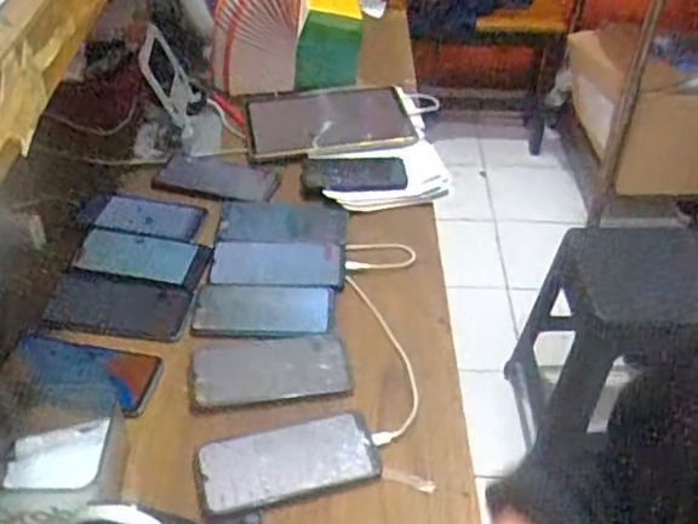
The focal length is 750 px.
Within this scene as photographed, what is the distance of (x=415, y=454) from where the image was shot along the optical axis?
0.728 meters

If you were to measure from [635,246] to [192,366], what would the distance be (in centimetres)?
106.7

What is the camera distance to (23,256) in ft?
2.955

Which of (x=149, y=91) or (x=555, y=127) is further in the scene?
(x=555, y=127)

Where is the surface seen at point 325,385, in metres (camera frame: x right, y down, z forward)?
(-0.025, 0.128, 0.777)

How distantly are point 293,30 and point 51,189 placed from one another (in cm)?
48.0

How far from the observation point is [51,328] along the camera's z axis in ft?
2.781

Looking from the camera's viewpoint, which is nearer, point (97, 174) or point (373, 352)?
point (373, 352)

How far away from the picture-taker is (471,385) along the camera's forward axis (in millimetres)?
1758

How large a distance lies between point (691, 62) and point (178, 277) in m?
1.485

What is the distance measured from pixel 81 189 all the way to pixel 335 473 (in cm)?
55.2

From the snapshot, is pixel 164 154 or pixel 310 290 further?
pixel 164 154

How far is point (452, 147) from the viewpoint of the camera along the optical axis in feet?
7.464

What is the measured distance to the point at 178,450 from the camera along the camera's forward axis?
73.7 cm

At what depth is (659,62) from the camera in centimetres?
175.2

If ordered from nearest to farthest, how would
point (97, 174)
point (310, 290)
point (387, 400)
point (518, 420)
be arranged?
1. point (387, 400)
2. point (310, 290)
3. point (97, 174)
4. point (518, 420)

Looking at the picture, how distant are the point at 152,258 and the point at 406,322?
12.82 inches

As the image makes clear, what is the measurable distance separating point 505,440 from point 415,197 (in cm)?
98.3

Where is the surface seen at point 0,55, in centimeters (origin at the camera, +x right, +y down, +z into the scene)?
(-23.8, -14.1, 50.9)

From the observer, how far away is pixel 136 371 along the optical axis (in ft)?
2.581

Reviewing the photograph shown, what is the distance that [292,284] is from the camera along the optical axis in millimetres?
881

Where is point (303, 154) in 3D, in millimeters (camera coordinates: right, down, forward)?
(-66, -155, 1078)

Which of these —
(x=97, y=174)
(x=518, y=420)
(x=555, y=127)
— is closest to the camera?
(x=97, y=174)
